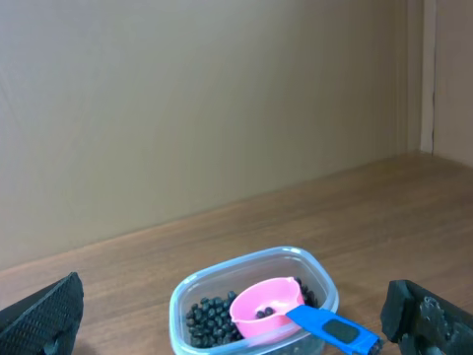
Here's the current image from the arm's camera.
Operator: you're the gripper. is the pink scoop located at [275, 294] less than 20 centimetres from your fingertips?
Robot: nope
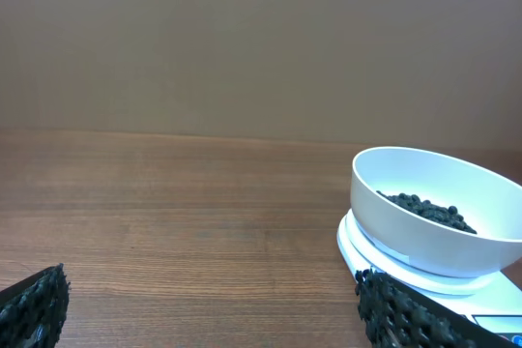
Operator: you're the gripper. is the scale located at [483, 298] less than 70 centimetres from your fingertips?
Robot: yep
